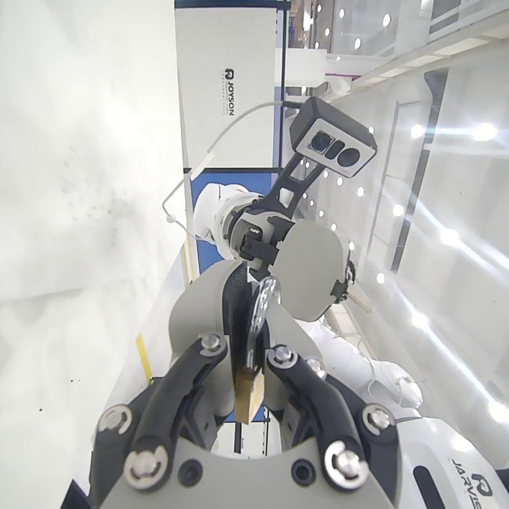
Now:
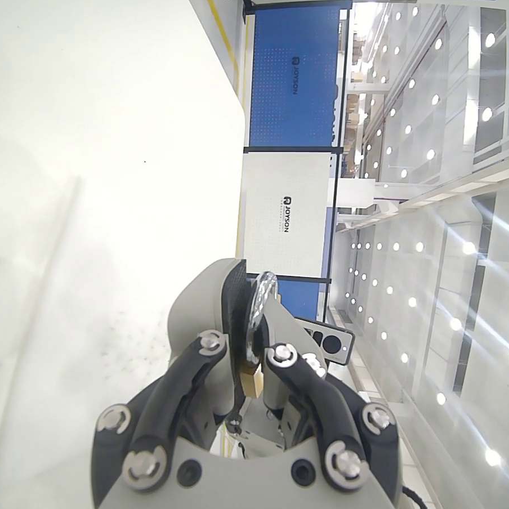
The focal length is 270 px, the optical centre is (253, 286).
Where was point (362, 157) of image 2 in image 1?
[312, 21]
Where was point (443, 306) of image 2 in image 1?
[388, 193]
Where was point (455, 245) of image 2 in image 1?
[404, 128]
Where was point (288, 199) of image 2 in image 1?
[230, 72]
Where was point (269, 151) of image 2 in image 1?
[205, 7]
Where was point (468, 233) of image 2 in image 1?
[418, 114]
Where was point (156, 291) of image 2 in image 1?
[104, 136]
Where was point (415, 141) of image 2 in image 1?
[370, 2]
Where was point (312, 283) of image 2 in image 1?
[263, 174]
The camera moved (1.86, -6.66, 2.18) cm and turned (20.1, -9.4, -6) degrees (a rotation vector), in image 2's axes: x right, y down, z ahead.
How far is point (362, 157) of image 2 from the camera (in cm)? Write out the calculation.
Same point in image 1: (312, 21)
Lens distortion: too large to triangulate
Depth by eye ≈ 786.3 cm
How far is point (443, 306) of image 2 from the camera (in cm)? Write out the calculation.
Same point in image 1: (388, 193)
Lens distortion: small
Without the rotation = (388, 193) rotated by (-20.1, 9.4, 6) degrees = (445, 304)
Shift in x = 445 − 443 = 2 px, too small to triangulate
Depth by eye ≈ 580.7 cm
